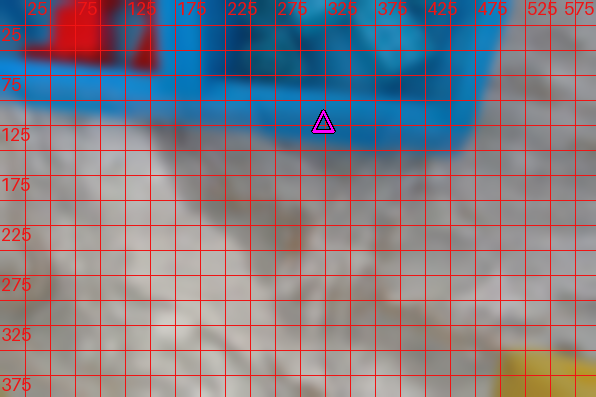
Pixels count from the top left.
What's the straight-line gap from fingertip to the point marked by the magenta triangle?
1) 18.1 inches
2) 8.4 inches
2) 8.4 inches

